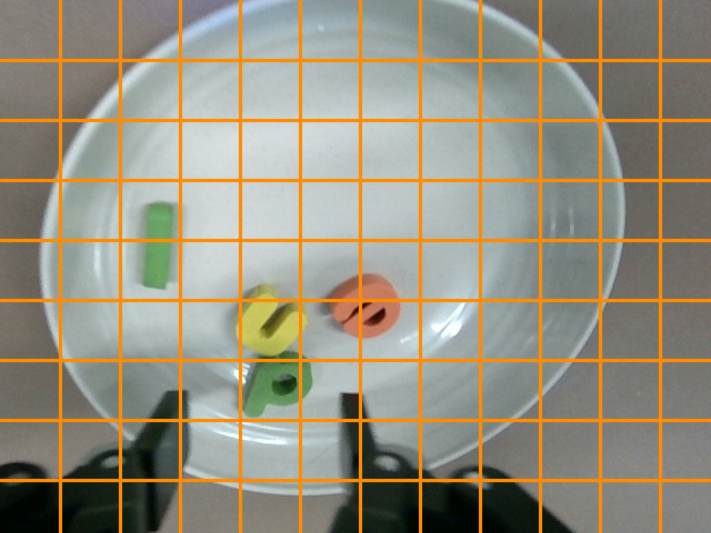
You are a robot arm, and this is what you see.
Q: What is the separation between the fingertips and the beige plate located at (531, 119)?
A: roughly 5.2 inches
